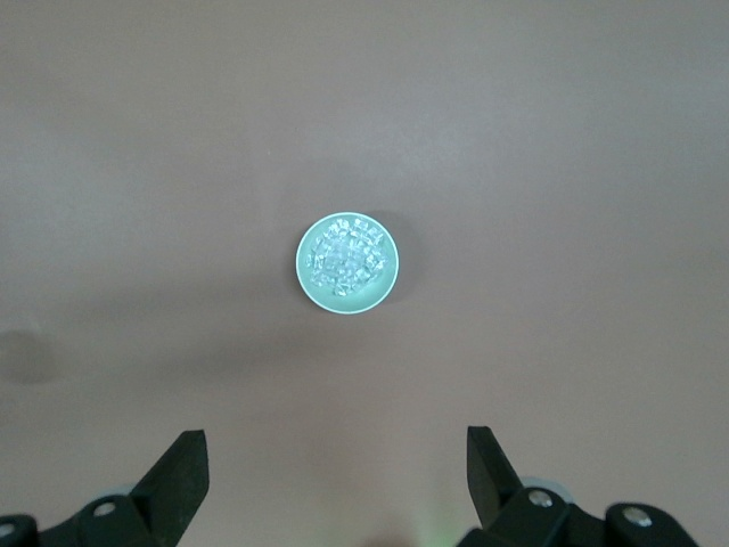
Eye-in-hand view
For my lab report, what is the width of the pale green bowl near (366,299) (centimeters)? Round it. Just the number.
14
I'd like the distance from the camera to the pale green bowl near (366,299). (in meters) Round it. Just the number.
0.61
